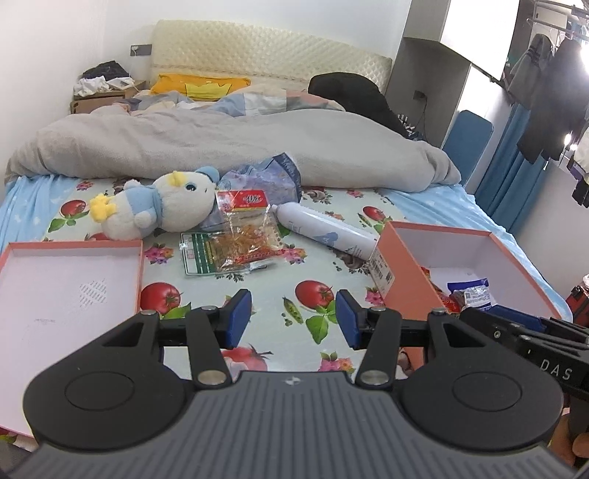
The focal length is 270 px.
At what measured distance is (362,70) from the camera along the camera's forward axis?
1.863 metres

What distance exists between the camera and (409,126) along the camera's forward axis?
2164 mm

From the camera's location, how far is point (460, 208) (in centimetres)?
93.8

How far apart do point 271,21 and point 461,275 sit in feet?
6.555

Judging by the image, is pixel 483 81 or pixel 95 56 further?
pixel 483 81

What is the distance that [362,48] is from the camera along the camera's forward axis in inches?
70.81

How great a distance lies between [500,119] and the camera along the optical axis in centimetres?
182.8

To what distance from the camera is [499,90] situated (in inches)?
63.98

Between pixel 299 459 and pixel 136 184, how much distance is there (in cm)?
54.2

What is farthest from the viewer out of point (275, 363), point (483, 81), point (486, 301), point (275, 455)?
point (483, 81)

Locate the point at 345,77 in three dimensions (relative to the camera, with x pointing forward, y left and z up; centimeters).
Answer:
(126.0, -26.5, 79.6)

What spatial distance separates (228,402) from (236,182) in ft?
1.789

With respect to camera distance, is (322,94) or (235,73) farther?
(235,73)

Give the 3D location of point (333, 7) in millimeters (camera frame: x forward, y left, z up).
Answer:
(1557, -297, 1690)

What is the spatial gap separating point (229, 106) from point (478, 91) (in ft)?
6.399

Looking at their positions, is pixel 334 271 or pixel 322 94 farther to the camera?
pixel 322 94

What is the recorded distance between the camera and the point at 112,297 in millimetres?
353

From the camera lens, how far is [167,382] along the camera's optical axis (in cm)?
5.3

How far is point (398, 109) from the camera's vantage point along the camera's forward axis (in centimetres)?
211.4

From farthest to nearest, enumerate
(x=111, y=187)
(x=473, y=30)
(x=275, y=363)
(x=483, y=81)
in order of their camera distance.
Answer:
(x=483, y=81) > (x=473, y=30) > (x=111, y=187) > (x=275, y=363)

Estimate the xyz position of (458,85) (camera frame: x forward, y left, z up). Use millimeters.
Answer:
(1643, -1282, 1128)

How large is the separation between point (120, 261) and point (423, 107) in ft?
8.058

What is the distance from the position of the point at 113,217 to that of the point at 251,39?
177.9 centimetres
